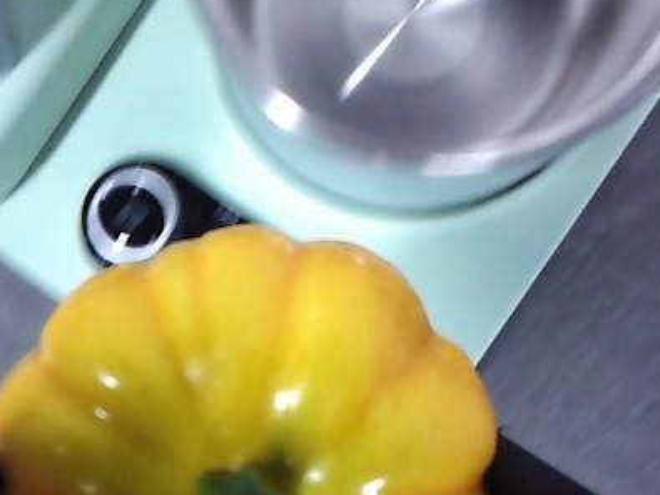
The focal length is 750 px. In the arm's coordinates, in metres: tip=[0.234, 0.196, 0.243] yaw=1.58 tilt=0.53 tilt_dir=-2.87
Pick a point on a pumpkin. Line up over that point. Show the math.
Pumpkin: at (244, 459)
Spot straight below the gripper: (246, 461)
Gap right in the image ≈ 0.003 m
Gap up in the image ≈ 0.003 m
Image right, in the arm's axes = (cos(yaw), sin(yaw)) = (cos(1.58), sin(1.58)) = (-0.009, 1.000)
Image up, in the arm's axes = (-sin(yaw), cos(yaw)) = (-1.000, -0.009)
Move = gap right × image right + gap up × image up = 0.003 × (-0.009, 1.000) + 0.003 × (-1.000, -0.009) = (-0.003, 0.003) m
Target = tip + move = (0.234, 0.196) + (-0.003, 0.003) = (0.231, 0.199) m
Length of the move = √((-0.003)² + 0.003²) = 0.004 m
Already lined up (within 0.02 m)? 0.004 < 0.02, so yes
